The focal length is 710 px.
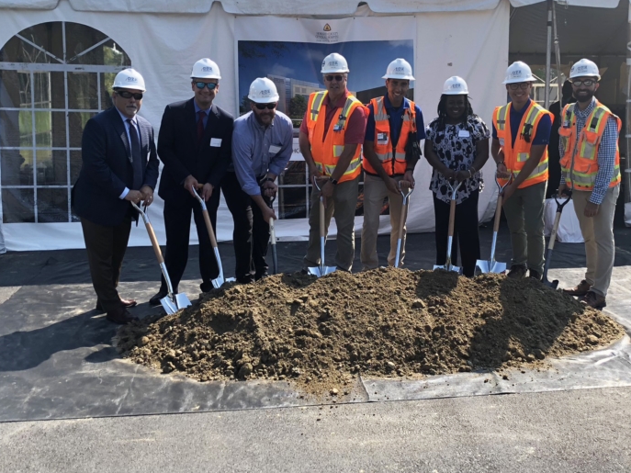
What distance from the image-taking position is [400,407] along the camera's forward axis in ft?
12.9

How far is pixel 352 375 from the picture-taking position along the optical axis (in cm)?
437

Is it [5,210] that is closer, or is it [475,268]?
[475,268]

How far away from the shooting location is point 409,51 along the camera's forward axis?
818 centimetres

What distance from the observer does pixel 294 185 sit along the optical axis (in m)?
8.51

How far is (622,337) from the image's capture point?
493cm

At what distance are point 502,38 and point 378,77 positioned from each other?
1.52 metres

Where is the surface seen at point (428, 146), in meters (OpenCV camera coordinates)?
(0.96, -0.76, 5.98)

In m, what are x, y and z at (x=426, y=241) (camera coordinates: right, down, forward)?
(1.29, 0.05, 8.23)

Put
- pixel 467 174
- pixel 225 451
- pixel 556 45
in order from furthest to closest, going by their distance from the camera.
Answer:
1. pixel 556 45
2. pixel 467 174
3. pixel 225 451

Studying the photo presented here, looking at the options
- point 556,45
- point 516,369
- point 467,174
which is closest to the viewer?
point 516,369

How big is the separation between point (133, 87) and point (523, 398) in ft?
11.5

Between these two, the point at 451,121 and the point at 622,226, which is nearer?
the point at 451,121

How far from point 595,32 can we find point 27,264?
32.0 ft

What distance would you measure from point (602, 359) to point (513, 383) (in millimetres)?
759

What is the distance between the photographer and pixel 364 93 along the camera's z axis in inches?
327

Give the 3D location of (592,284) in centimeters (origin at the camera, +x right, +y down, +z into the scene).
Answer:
(227, 39, 571)

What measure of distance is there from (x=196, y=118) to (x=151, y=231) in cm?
109

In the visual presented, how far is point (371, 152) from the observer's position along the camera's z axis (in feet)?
19.5

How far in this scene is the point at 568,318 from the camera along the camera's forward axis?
4986 mm

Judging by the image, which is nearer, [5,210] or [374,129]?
[374,129]

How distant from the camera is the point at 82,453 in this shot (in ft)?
11.5

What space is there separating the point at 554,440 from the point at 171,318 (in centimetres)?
274
